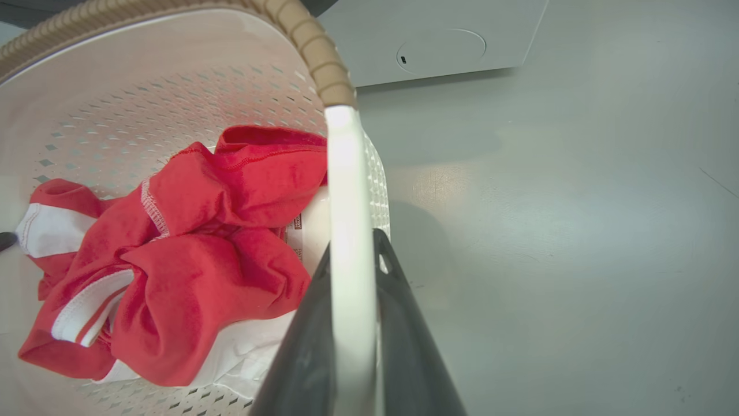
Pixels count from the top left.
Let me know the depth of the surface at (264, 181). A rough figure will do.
20 cm.

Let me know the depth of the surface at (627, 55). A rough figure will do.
34 cm.

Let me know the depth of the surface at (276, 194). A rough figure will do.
20 cm.

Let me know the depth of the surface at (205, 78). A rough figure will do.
18 cm.

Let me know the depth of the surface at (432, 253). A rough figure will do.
42 cm.

